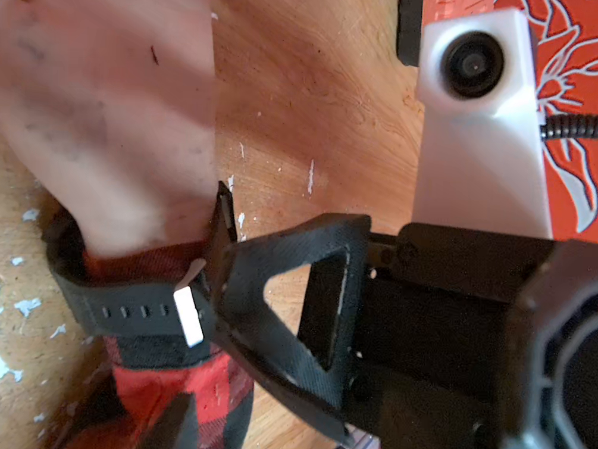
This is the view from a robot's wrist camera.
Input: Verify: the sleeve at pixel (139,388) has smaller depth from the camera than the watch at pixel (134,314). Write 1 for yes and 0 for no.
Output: 0
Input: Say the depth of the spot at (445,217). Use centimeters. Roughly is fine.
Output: Roughly 16 centimeters.
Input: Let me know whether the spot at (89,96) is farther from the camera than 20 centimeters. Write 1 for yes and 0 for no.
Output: 0
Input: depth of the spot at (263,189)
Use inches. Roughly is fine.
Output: Roughly 11 inches.
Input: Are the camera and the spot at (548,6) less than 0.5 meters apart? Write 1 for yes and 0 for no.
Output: 0
